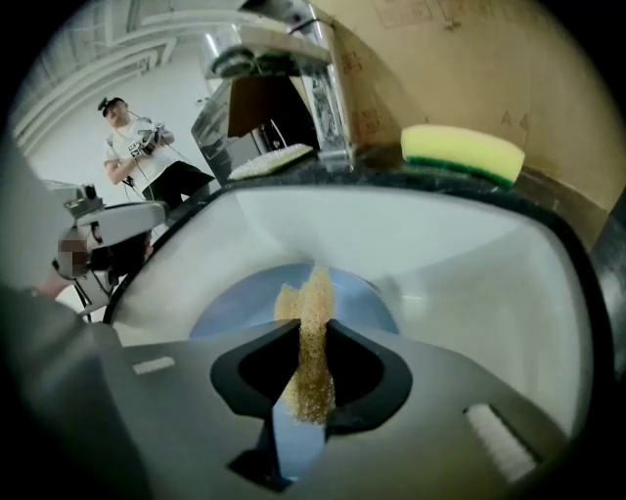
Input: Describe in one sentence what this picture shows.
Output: A gripper holds a tan, porous-looking item over a white basin with a round blue object in it, with a faucet and sponges along the rim and a person standing in the background.
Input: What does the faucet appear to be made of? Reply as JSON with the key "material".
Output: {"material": "metal"}
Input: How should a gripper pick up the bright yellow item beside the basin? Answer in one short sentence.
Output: Close the jaws gently across its narrow sides, since it is soft and squashes easily.
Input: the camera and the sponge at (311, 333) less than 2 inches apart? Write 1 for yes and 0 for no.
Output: 0
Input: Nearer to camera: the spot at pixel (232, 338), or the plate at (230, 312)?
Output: the spot at pixel (232, 338)
